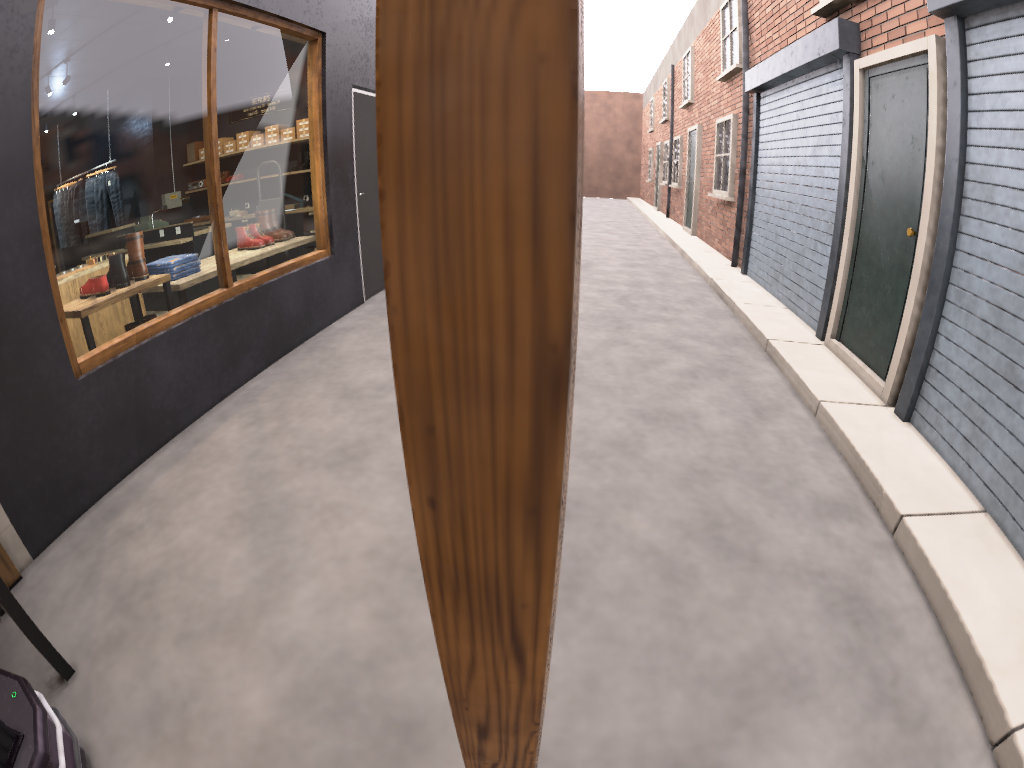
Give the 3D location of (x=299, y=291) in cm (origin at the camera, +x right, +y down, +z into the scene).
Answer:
(-157.1, -68.4, 326.8)

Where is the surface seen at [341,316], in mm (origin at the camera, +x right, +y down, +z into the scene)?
(-1472, -583, 3940)

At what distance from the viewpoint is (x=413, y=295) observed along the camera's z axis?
0.218 meters

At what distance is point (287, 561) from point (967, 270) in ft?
10.463

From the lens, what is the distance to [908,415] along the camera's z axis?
2018 mm

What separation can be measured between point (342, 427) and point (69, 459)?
1381 mm

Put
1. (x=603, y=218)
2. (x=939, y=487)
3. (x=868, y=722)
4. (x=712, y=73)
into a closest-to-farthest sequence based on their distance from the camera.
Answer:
(x=868, y=722)
(x=939, y=487)
(x=712, y=73)
(x=603, y=218)

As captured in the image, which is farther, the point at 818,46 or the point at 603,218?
the point at 603,218

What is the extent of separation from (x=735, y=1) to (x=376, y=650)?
757.8cm

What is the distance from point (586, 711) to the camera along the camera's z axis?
3.309 ft

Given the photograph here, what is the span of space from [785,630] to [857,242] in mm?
2744

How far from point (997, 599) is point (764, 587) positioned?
3.106ft

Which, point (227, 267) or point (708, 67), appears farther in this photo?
point (708, 67)

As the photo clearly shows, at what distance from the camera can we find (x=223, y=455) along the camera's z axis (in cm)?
202.0

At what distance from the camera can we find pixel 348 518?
168.5 centimetres

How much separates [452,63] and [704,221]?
8659 millimetres

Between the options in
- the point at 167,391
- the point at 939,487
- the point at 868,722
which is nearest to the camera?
the point at 868,722

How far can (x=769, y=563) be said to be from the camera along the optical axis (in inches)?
56.27

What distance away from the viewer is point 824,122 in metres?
2.905

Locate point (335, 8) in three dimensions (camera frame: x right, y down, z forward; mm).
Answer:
(-1448, -3081, 2906)

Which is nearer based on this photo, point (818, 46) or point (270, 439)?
point (270, 439)

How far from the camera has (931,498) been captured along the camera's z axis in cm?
145.8

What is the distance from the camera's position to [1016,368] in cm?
120.5
